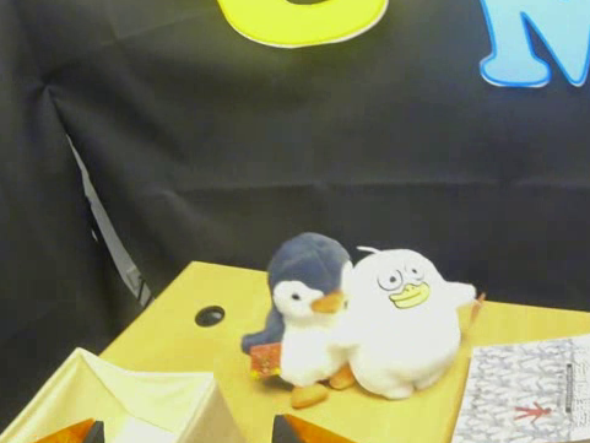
camera to the white round duck-like toy at pixel x=401, y=317 distance pls
(in inches) Reply in plain English.
=> The z-distance from the camera to the white round duck-like toy at pixel x=401, y=317 is 17.0 inches.
Camera-to-light wooden tabletop at pixel x=431, y=428 range in inches? Reply in plain English.
=> The range from the camera to the light wooden tabletop at pixel x=431, y=428 is 16.3 inches.
Estimate the distance between the camera and point x=128, y=410. (in inches) Reply in plain English.
=> The distance between the lens and point x=128, y=410 is 17.4 inches.
Find the depth of point x=173, y=37. (in inches) Reply in plain English.
=> The range from the camera to point x=173, y=37 is 26.5 inches.
Let me know the depth of point x=377, y=442. (in inches) Reply in plain English.
=> The depth at point x=377, y=442 is 16.3 inches.
whats closer to the camera point x=180, y=307 or point x=80, y=249
Reply in plain English.
=> Weighing point x=180, y=307 against point x=80, y=249 for camera distance, the nearer is point x=180, y=307.
What's the depth to point x=162, y=333 in inches? Reply in plain English.
=> Point x=162, y=333 lies at roughly 26.2 inches from the camera.
What distance is point x=299, y=227 from the camera at in inches? Reply in plain English.
=> The estimated depth of point x=299, y=227 from the camera is 31.7 inches.
